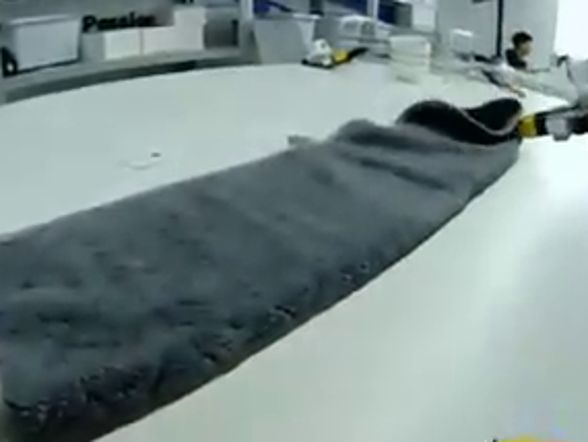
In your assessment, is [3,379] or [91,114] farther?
[91,114]

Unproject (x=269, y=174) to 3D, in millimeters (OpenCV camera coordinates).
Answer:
(-20, -38, 361)

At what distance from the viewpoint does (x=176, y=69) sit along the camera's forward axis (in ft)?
9.520

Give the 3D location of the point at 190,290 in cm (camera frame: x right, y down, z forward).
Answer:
(-5.0, 3.3, 20.7)

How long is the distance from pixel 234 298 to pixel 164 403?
0.062 m

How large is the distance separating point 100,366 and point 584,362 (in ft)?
0.811

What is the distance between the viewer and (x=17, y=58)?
1756mm

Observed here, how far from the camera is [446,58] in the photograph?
1336mm

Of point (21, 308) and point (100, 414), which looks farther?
point (21, 308)

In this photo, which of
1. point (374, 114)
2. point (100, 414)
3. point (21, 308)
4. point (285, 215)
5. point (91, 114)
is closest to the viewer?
point (100, 414)

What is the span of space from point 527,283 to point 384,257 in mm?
106

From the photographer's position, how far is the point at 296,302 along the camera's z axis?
0.213 meters

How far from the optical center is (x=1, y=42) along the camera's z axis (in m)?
1.754

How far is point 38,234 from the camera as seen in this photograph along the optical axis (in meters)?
0.237

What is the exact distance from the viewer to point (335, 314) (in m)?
0.226

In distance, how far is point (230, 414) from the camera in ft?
0.526

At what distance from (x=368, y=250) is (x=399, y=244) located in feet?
0.103

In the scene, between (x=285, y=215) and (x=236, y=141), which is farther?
(x=236, y=141)

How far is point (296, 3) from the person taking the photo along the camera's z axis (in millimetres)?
3674

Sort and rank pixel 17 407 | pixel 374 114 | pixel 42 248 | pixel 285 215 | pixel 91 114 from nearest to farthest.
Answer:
pixel 17 407 < pixel 42 248 < pixel 285 215 < pixel 91 114 < pixel 374 114

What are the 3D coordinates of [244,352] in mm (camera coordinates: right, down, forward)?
(-22, 59, 190)

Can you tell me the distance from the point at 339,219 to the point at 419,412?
154mm

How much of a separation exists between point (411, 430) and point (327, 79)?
40.58 inches
